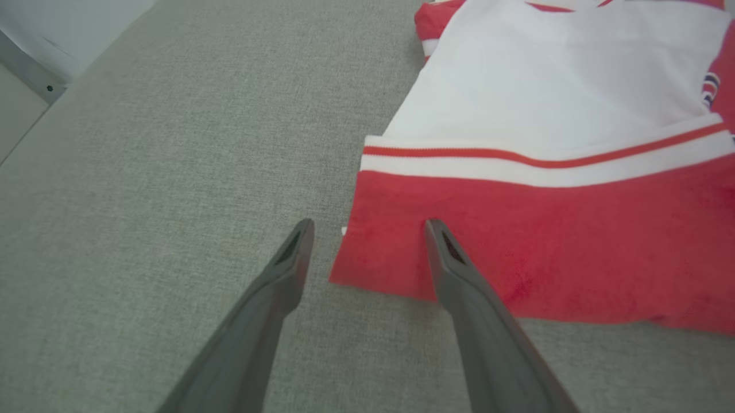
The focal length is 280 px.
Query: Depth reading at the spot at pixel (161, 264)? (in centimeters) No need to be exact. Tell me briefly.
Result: Maybe 13cm.
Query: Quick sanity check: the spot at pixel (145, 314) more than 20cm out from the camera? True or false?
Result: false
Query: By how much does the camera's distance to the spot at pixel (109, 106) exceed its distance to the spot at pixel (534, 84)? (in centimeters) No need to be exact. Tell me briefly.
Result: 5cm more distance.
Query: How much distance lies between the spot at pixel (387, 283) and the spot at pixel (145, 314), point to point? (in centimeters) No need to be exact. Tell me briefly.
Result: That's roughly 11cm.
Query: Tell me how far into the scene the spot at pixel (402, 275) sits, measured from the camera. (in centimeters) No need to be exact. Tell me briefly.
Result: I'd estimate 11cm.
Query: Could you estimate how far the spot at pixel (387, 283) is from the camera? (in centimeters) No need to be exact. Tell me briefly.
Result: 11cm from the camera.
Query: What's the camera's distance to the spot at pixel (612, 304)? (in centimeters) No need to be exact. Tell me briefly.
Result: That's 10cm.
